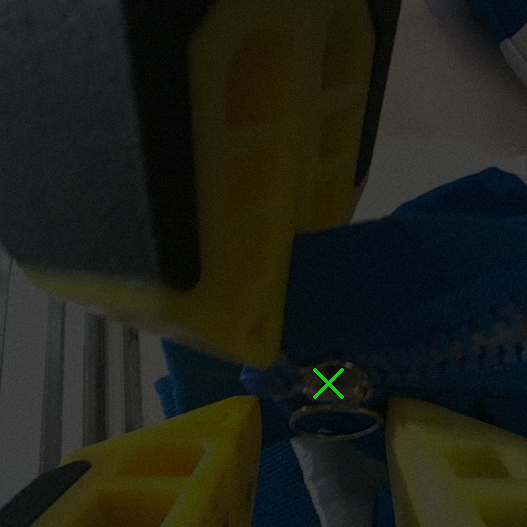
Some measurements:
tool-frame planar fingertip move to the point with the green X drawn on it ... 0.1cm to the right / 1.5cm up
